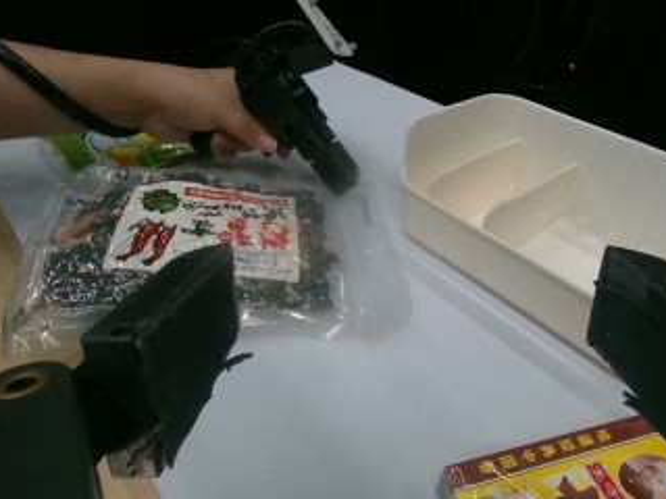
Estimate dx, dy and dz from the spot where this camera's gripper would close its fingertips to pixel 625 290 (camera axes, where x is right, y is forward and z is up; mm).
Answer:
(36, -32, -1)

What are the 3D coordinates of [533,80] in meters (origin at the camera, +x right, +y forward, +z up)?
(0.768, 1.668, 0.649)

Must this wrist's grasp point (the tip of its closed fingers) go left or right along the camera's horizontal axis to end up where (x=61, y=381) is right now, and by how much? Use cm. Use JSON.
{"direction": "left", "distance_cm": 5.3}

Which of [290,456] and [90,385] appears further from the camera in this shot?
[290,456]

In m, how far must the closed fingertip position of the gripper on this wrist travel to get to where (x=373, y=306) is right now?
0.204

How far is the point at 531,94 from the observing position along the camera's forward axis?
1.699 meters

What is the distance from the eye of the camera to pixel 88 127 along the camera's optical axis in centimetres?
37.1

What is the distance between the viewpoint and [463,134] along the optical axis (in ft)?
1.252

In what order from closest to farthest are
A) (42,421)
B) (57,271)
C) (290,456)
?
1. (42,421)
2. (290,456)
3. (57,271)

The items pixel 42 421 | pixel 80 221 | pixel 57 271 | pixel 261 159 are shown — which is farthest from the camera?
pixel 261 159

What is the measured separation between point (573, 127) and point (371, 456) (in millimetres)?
298

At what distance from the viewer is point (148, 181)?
34.6 centimetres

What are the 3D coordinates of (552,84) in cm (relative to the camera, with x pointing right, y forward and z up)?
(87.5, 173.2, 66.0)

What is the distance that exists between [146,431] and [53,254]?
10.50 inches

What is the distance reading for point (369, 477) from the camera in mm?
222

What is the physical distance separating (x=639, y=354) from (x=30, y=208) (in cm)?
43.9

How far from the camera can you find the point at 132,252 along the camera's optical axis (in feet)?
0.961

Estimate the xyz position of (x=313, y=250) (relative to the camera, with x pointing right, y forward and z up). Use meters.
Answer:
(-0.014, 0.333, -0.001)

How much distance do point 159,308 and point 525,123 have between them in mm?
390

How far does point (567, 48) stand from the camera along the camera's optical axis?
1740mm

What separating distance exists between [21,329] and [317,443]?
0.599 ft

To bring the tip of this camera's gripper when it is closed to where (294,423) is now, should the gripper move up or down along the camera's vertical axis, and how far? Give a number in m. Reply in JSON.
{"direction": "down", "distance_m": 0.087}

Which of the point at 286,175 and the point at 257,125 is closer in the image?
the point at 257,125

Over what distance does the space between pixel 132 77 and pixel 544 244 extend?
0.358 metres

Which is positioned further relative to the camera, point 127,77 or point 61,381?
point 127,77

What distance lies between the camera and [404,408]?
25.1cm

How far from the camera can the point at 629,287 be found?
0.078 metres
